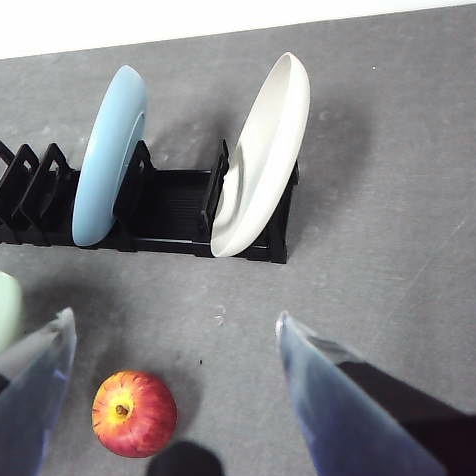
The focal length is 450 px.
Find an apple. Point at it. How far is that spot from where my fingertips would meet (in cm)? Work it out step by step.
Where the fingertips would meet: at (177, 325), depth ≈ 13.4 cm
Apple: at (135, 412), depth ≈ 37.1 cm
Ahead = object depth - fingertip depth = 37.1 - 13.4 = 23.7 cm
Right of the fingertips ≈ -3.5 cm
Down from the fingertips ≈ 11.7 cm
Total distance = sqrt(ahead^2 + right^2 + down^2) = sqrt(23.7^2 + (-3.5)^2 + 11.7^2) = 26.7 cm
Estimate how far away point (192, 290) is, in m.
0.486
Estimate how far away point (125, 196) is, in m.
0.492
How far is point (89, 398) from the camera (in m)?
0.456
